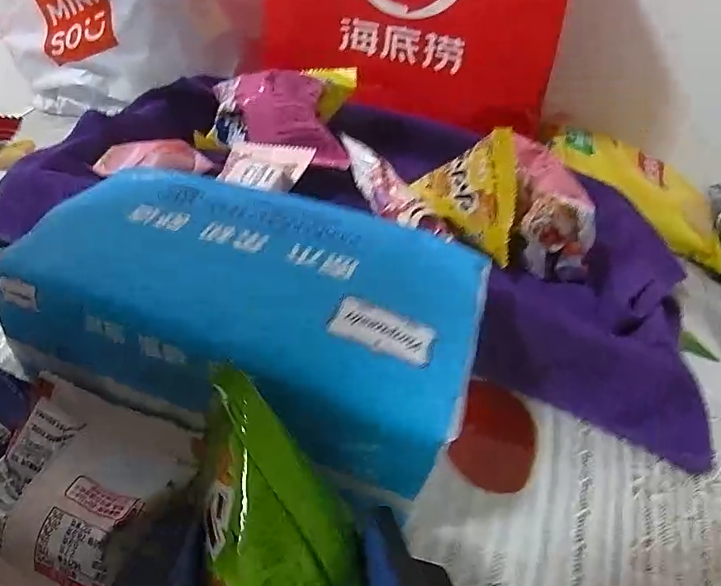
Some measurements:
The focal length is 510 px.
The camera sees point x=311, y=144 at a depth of 30 cm.
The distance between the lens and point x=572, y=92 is 43 cm.
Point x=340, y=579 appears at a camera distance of 9 cm.
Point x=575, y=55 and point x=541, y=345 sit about 35 cm from each other.
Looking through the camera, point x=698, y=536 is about 16 cm away.
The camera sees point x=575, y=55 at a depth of 41 cm.
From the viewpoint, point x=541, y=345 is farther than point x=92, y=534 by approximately 9 cm.
